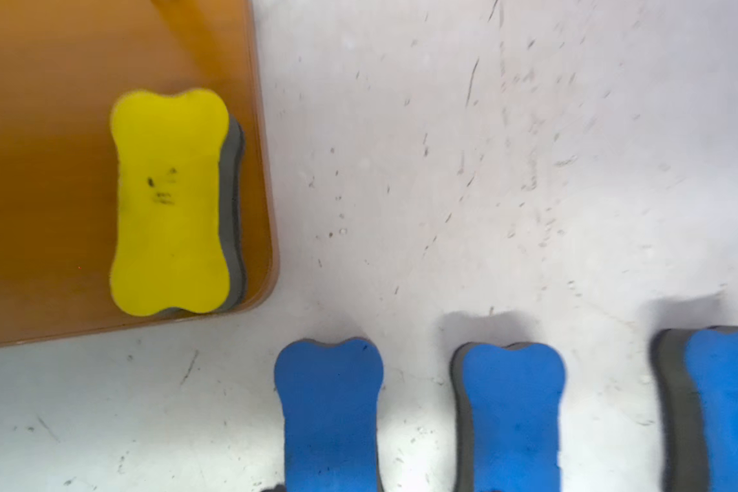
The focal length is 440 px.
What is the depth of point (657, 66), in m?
0.189
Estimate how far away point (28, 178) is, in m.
0.162
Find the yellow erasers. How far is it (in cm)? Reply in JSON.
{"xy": [168, 201], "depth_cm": 14.2}
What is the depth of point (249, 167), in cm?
16.6
